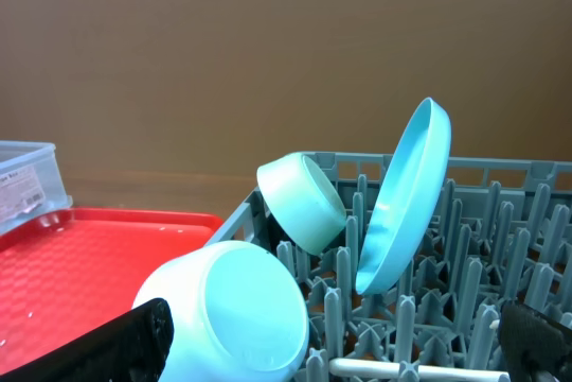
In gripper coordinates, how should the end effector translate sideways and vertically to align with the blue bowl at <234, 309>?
62 mm to the left, then 81 mm down
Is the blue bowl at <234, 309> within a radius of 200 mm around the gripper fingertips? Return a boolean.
true
